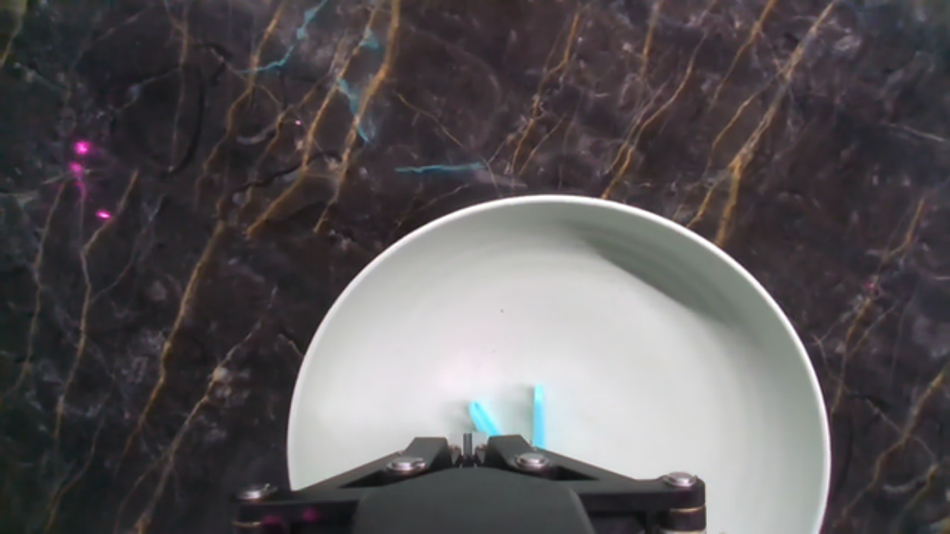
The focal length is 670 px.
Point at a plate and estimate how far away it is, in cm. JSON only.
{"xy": [561, 294], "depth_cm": 26.3}
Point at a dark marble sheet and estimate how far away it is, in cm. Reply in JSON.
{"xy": [294, 125], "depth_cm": 26.6}
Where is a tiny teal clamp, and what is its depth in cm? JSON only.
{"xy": [483, 422], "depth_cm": 26.9}
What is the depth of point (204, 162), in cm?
27.1
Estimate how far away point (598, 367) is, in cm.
26.6
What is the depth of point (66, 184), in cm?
27.6
